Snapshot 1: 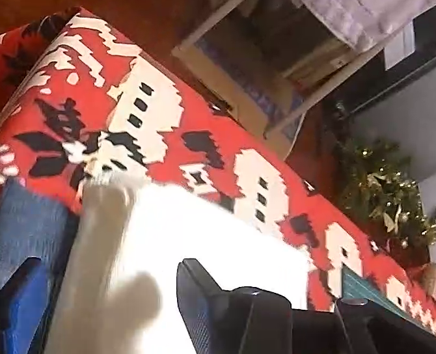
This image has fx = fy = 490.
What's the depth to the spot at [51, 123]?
about 27.7 cm

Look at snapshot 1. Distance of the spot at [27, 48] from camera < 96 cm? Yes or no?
yes

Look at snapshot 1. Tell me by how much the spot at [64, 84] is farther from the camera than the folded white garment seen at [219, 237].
about 7.5 cm

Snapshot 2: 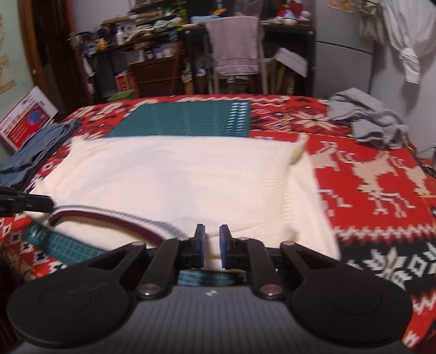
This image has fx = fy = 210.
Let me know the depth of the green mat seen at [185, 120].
about 41.6 cm

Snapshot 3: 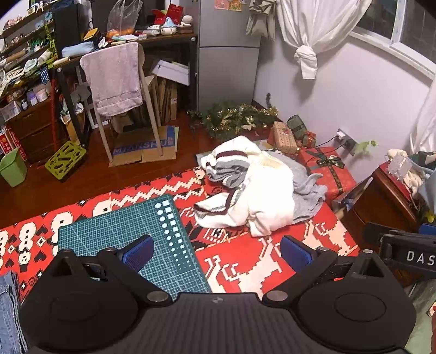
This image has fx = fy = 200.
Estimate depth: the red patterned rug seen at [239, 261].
about 36.5 cm

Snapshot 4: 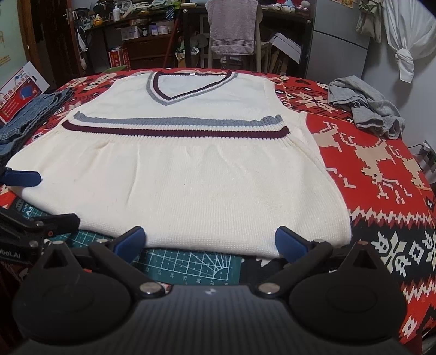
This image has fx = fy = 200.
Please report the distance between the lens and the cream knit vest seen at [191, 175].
about 19.7 cm

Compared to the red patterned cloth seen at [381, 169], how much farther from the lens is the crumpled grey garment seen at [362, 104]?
about 9.1 cm

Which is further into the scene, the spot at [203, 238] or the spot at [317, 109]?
the spot at [317, 109]

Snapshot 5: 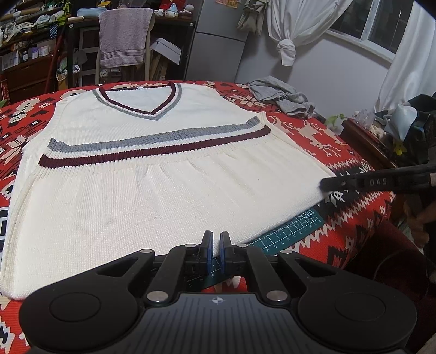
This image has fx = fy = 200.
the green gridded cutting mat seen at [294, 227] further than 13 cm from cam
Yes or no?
yes

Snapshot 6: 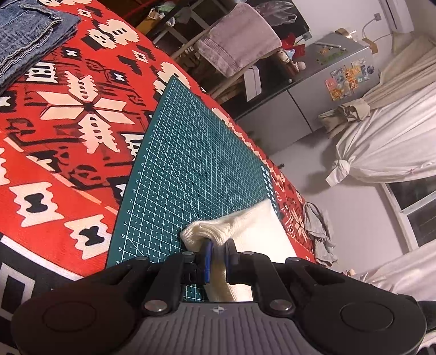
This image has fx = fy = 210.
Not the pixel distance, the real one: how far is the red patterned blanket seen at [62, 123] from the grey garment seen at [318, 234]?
about 59.6 cm

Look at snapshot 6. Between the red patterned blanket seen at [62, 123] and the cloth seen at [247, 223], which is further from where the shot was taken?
the cloth

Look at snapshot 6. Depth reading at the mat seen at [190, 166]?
about 24.4 cm

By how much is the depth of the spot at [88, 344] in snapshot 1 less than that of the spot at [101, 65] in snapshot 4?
174.7 cm

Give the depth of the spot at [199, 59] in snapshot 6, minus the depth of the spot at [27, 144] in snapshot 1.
115.1 cm

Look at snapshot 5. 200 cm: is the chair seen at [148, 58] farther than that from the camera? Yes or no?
no

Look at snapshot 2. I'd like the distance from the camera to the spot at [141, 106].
about 52.1 cm

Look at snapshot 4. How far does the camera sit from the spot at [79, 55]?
about 141.1 cm

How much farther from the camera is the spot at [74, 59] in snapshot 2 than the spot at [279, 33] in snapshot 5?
39.7 cm

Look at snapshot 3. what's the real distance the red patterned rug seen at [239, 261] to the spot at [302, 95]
about 132.7 cm

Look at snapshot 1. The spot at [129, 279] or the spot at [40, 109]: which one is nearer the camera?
the spot at [129, 279]

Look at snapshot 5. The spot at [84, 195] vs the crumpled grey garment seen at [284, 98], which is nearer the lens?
the spot at [84, 195]

